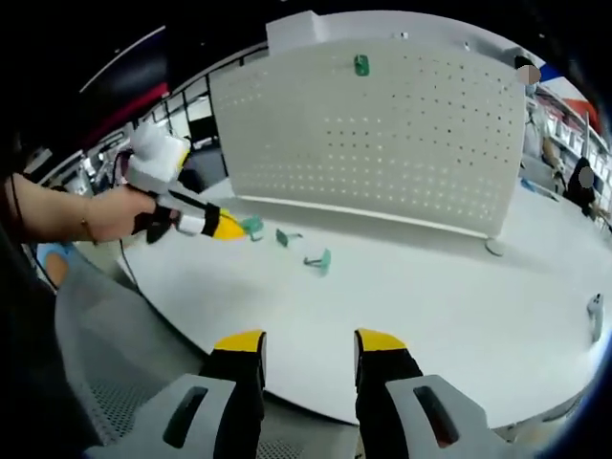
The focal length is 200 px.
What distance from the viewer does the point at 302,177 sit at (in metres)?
0.453

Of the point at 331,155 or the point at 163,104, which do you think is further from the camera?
the point at 163,104

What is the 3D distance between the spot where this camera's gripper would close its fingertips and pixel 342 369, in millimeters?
111

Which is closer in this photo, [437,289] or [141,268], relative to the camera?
[437,289]

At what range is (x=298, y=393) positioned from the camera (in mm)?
167

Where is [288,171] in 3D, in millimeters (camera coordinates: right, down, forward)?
(-50, -154, 460)

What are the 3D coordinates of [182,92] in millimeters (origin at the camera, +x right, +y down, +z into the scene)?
(-3203, -3642, 3344)

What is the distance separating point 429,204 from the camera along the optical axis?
354mm

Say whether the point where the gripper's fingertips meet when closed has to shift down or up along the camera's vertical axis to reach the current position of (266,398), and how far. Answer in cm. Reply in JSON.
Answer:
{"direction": "down", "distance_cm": 11.9}

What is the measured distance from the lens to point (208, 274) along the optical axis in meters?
0.330

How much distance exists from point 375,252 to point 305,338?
0.187 metres

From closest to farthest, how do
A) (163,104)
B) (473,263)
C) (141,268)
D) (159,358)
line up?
1. (159,358)
2. (473,263)
3. (141,268)
4. (163,104)

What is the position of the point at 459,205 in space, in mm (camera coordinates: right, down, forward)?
(300, -64, 322)

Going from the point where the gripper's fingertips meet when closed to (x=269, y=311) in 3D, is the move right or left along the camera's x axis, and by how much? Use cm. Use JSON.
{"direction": "left", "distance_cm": 6.7}

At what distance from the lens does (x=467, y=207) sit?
1.032ft

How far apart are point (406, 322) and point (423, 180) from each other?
0.864 ft

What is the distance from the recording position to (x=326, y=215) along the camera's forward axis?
0.449m

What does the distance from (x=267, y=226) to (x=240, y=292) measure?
0.600ft

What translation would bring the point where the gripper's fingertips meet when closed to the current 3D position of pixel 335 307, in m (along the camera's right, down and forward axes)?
(0.023, 0.039, 0.130)

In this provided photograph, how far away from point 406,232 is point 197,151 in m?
2.810

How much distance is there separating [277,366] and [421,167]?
1.287 feet

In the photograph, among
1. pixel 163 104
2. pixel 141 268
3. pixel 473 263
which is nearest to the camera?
pixel 473 263

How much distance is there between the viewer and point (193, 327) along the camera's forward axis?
240 mm

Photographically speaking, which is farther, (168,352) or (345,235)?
(345,235)

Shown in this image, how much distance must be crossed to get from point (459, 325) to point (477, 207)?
0.818ft

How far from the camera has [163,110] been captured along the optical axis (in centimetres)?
366.7

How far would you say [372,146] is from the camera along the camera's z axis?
344 millimetres
